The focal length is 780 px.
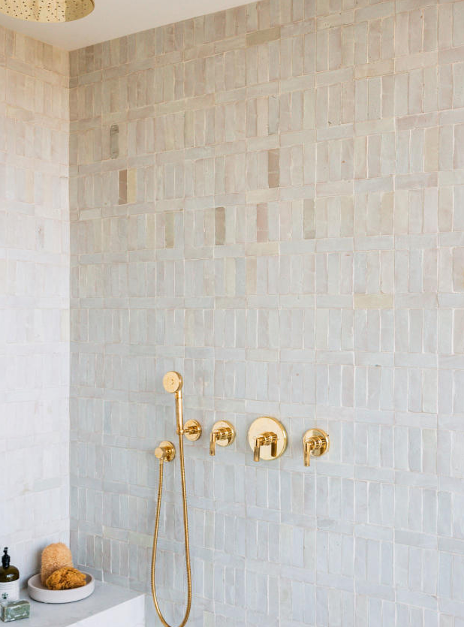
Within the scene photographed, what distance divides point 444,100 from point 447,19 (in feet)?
0.69

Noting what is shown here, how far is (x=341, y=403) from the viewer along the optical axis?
7.25 feet

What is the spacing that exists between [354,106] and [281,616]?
1511 millimetres

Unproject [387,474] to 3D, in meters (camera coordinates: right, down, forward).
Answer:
(0.43, 0.45, 2.13)

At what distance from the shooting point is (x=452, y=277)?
6.70 feet

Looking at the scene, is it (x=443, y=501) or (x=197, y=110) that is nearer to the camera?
(x=443, y=501)

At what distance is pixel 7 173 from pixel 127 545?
1335mm

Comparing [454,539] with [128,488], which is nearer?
[454,539]

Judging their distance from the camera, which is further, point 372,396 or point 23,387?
point 23,387

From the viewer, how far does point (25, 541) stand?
2.66m

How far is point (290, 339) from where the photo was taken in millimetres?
2308

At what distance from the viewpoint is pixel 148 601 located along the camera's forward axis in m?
2.60

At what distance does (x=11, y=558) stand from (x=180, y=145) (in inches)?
59.1

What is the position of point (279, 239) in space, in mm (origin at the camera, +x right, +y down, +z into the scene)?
(143, -219, 2338)

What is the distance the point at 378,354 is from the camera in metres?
2.15

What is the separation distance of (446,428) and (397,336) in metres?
0.28

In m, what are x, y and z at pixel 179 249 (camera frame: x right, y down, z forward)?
(-0.17, -0.21, 2.56)

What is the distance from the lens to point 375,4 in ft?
7.22

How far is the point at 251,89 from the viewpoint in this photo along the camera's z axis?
2422mm

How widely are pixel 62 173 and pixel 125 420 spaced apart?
0.92 m

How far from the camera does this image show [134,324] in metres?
2.68
